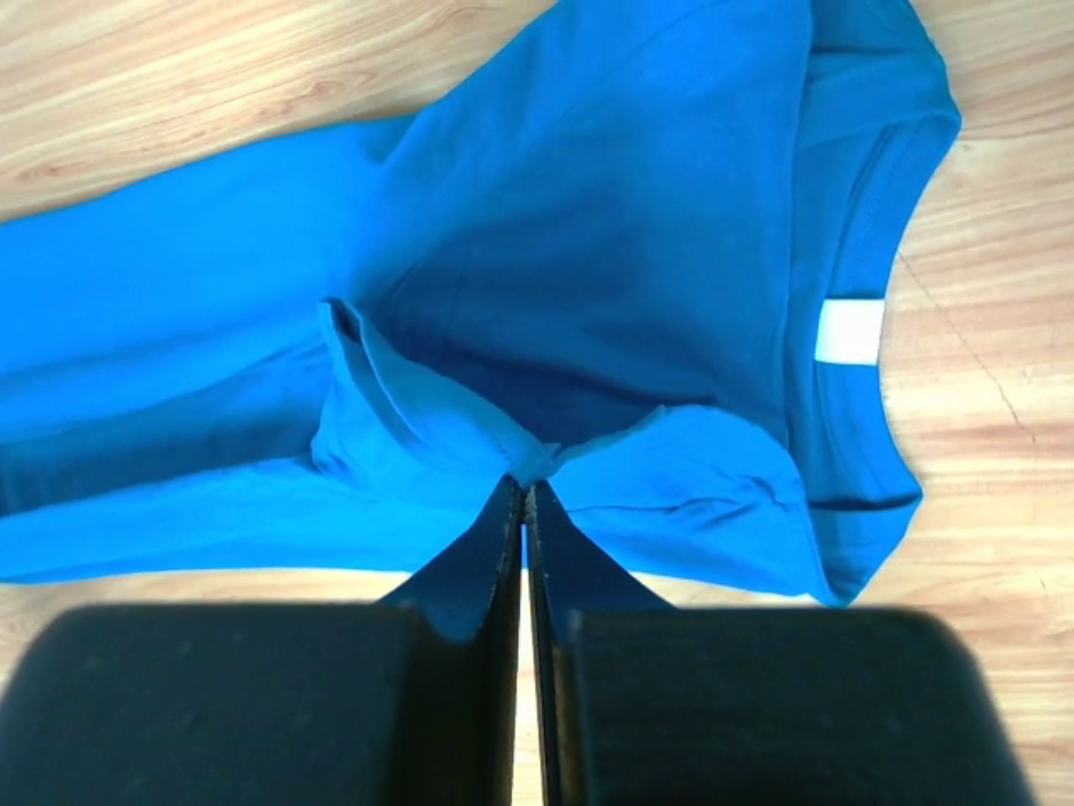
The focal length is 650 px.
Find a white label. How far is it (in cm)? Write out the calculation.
Position in the image: (851, 331)
Edge pixels: (849, 299), (849, 365)
Apparent span = 365 - 299 = 66 px
True span ~ 2.6 cm
Distance from the camera = focal length * true span / apparent span = 650 * 2.6 / 66 = 25.6 cm
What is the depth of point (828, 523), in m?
0.278
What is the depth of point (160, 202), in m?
0.286
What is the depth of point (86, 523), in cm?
35.5
